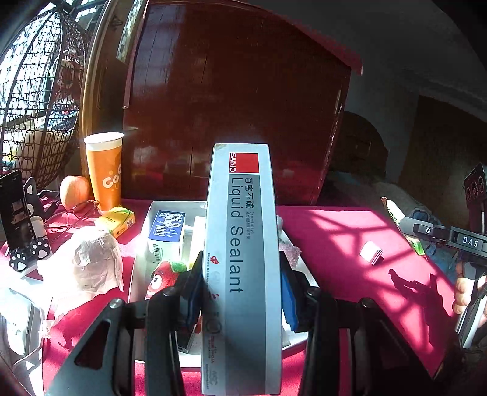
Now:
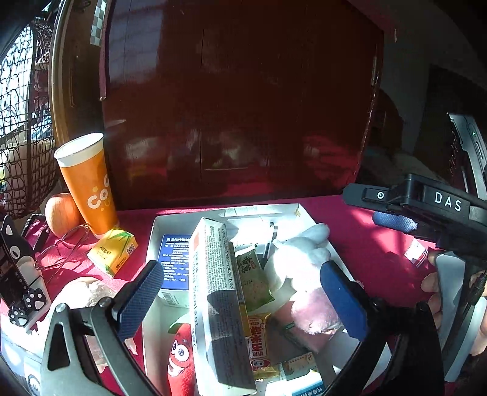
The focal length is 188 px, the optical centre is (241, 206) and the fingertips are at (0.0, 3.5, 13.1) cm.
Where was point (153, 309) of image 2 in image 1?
[143, 258]
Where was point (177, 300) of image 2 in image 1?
[163, 254]
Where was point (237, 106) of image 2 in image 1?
[224, 128]
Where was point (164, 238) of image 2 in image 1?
[159, 212]
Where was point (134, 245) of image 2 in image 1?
[133, 221]
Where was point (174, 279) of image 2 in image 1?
[164, 235]
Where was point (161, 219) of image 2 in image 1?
[157, 202]
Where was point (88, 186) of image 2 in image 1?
[106, 169]
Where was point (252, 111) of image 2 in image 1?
[235, 133]
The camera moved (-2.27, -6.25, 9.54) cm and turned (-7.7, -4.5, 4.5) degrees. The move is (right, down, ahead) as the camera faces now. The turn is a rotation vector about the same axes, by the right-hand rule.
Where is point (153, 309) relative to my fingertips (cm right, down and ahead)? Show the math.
In image 1: (143, 258)
Lens distortion: too large to triangulate
Depth by eye ≈ 17.8 cm
Right of the camera ≈ -10.4 cm
Down from the camera ≈ 12.1 cm
From the fingertips = (right, down, depth) − fingertips = (-10.4, 12.1, 17.8) − (0.0, 3.5, 13.1) = (-10.4, 8.6, 4.7) cm
Between the fingers? no
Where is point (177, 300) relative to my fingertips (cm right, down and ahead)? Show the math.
In image 1: (163, 254)
Lens distortion: too large to triangulate
Depth by eye ≈ 18.9 cm
Right of the camera ≈ -7.5 cm
Down from the camera ≈ 10.9 cm
From the fingertips = (right, down, depth) − fingertips = (-7.5, 10.9, 18.9) − (0.0, 3.5, 13.1) = (-7.5, 7.4, 5.8) cm
Between the fingers? no
